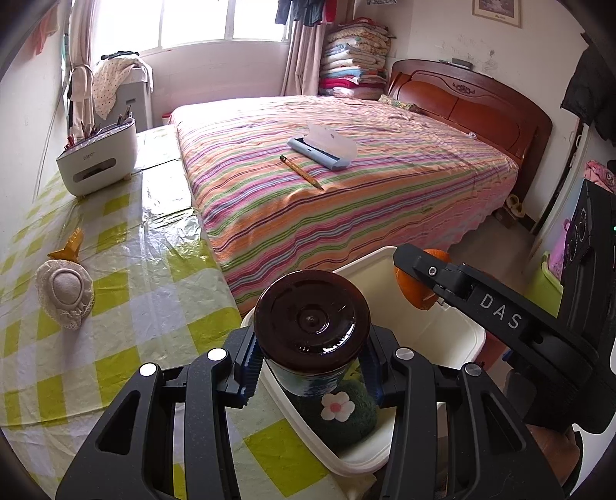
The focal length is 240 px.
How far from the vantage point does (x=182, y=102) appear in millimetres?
1903

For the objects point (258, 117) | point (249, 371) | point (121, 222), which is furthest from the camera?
point (258, 117)

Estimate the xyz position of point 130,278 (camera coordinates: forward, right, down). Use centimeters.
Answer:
(21.7, -20.6, 3.0)

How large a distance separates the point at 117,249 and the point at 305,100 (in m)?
1.314

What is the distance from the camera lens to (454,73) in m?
1.378

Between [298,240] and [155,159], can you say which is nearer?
[298,240]

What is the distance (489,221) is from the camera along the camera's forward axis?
1367 millimetres

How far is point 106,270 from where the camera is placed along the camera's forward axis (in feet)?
0.718

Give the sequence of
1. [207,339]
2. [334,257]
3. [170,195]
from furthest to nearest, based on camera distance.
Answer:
[334,257] → [170,195] → [207,339]

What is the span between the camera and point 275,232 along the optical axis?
33.5cm

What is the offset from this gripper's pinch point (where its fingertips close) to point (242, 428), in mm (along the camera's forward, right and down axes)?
(2, -48, 93)

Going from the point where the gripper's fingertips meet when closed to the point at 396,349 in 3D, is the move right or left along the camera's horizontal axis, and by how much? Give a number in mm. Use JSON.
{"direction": "right", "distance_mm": 33}

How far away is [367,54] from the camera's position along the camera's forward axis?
6.035 ft

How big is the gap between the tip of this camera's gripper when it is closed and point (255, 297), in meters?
0.224

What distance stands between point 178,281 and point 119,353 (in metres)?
0.102

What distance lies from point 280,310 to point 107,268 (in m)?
0.277

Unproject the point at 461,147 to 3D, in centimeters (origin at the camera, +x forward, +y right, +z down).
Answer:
(94.3, 78.2, -54.1)

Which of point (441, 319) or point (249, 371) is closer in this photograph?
point (249, 371)

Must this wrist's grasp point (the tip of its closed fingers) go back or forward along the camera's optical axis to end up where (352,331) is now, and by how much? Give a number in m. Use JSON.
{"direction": "back", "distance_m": 0.046}

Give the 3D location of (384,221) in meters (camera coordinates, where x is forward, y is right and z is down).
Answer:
(0.492, 0.163, -0.067)

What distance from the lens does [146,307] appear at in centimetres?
19.5

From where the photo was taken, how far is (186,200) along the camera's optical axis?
0.341 meters

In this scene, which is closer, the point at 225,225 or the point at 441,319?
the point at 441,319

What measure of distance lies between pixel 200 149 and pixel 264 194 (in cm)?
33.8

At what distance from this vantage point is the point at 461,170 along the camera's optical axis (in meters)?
0.651

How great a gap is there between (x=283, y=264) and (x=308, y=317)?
0.278 m

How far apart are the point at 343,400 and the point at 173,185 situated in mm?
428
